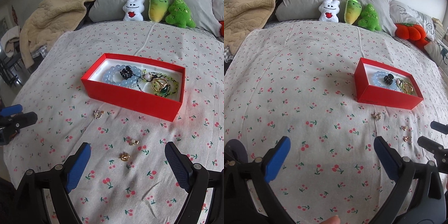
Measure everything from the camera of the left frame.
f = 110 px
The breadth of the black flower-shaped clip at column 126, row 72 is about twenty-one millimetres.
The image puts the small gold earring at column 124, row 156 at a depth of one hundred sixty-six millimetres.
